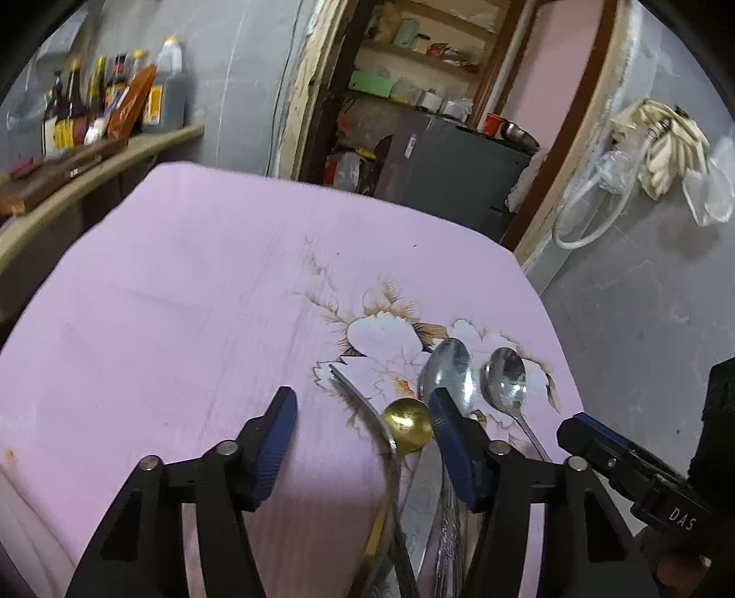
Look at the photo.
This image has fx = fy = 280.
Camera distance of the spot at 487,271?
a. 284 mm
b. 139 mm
a.
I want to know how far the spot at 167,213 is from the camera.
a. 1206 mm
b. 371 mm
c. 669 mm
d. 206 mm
d.
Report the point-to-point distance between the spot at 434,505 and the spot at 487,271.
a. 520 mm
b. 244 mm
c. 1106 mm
b.
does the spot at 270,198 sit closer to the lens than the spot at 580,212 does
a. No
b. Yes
b.
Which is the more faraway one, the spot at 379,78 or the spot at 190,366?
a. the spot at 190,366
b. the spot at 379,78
b.
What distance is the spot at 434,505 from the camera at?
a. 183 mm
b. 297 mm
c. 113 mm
c.
